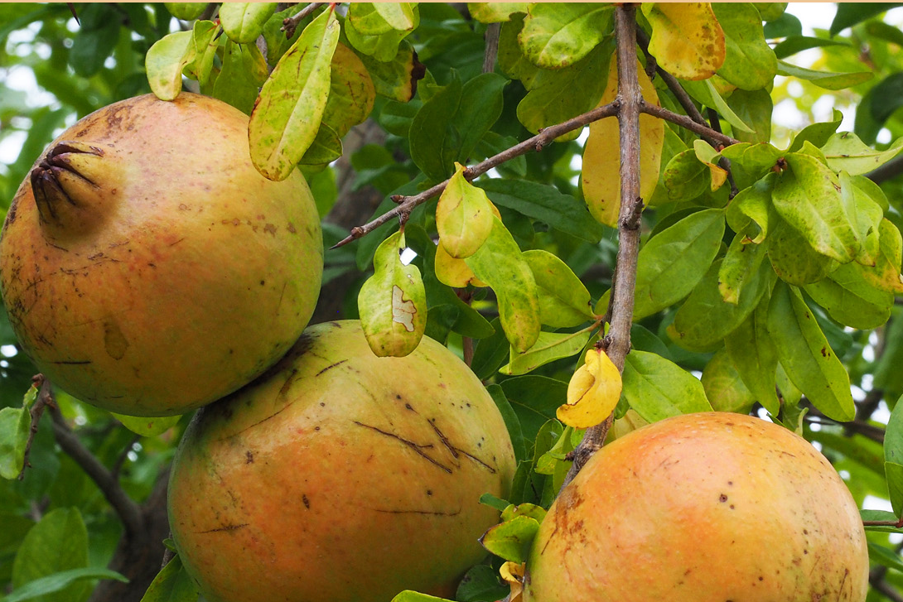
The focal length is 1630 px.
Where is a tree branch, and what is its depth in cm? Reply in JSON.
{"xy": [482, 167], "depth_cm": 44.3}
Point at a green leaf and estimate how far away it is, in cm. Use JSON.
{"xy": [294, 100], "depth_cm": 45.6}
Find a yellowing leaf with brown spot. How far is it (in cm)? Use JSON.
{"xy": [608, 154], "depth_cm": 52.2}
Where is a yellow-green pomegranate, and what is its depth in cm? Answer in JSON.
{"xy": [698, 587], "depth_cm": 40.2}
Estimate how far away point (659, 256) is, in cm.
48.7
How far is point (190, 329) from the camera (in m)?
0.472
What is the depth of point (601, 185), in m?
0.524
